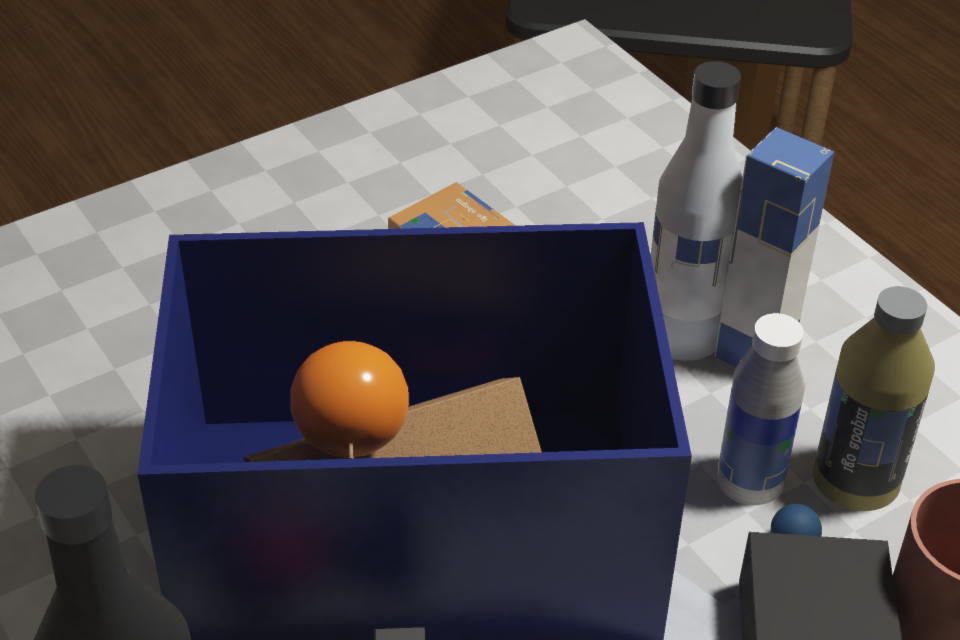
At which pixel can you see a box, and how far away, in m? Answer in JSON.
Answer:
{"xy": [772, 237], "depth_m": 1.077}

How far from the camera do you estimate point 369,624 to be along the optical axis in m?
0.963

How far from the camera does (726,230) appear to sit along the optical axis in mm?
1096

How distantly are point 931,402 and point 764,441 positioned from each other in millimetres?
183

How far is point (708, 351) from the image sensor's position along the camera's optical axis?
3.857 feet

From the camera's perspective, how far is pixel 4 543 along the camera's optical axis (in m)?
1.043

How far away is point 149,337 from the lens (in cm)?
118.6

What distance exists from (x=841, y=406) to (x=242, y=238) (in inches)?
15.57

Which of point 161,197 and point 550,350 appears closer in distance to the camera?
point 550,350

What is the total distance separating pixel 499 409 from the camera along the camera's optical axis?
100.0 cm

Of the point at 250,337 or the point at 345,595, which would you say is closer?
the point at 345,595

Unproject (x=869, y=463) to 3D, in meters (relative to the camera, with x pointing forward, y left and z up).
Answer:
(1.040, -0.253, -0.093)

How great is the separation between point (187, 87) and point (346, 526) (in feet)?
6.302

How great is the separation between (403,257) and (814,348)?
34.4 centimetres

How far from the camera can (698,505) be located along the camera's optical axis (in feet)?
3.524

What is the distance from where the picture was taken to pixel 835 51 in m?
1.991

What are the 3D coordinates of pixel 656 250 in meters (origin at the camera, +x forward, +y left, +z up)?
(1.128, -0.124, 0.049)

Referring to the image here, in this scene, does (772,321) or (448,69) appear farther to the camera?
(448,69)
